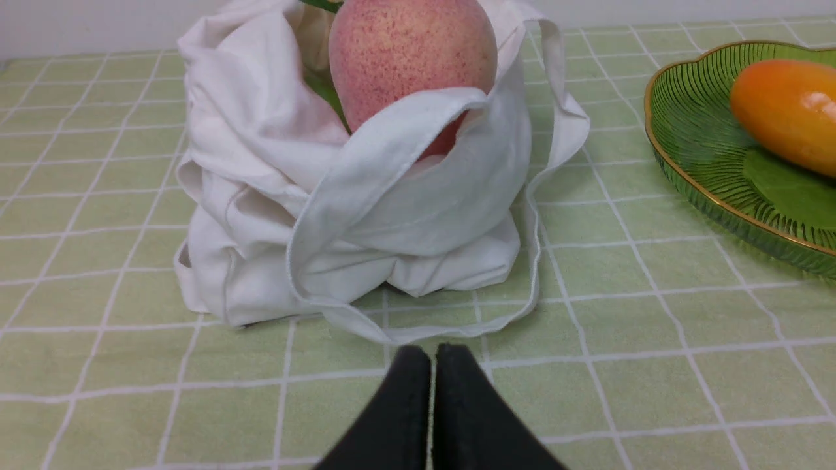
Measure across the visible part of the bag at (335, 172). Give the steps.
Actual size: about 20.4 cm
Endpoints: (176, 172), (551, 172)
Size in pixels = 551 - 176 = 375 px
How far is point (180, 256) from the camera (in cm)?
30.2
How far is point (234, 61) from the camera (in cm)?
26.0
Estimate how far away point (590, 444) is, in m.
0.247
